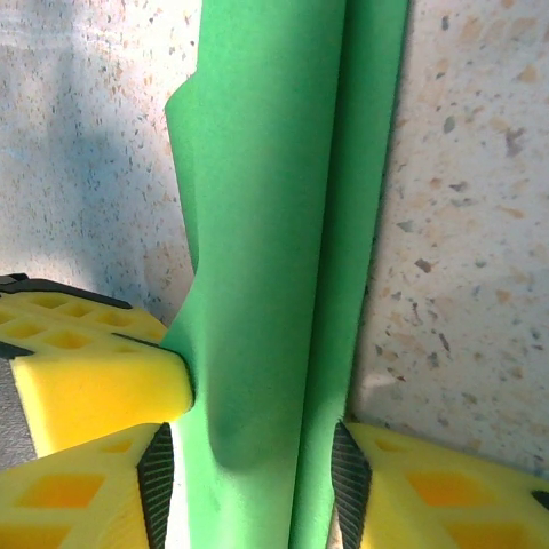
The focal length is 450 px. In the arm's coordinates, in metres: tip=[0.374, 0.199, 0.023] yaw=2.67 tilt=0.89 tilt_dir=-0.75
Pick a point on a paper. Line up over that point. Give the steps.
Paper: at (267, 230)
Where the gripper would land: (271, 435)
Gap right in the image ~ 0.000 m
Gap up in the image ~ 0.045 m
Image right, in the arm's axes = (cos(yaw), sin(yaw)) = (cos(2.67), sin(2.67)) = (-0.891, 0.454)
Image up, in the arm's axes = (-sin(yaw), cos(yaw)) = (-0.454, -0.891)
Move = gap right * image right + gap up * image up = 0.000 * (-0.891, 0.454) + 0.045 * (-0.454, -0.891) = (-0.020, -0.040) m
Goal = tip + move = (0.374, 0.199) + (-0.020, -0.040) = (0.354, 0.159) m
Length of the move = sqrt((-0.020)**2 + (-0.040)**2) = 0.045 m
Lined up already (within 0.02 m)? 0.045 >= 0.02, so no
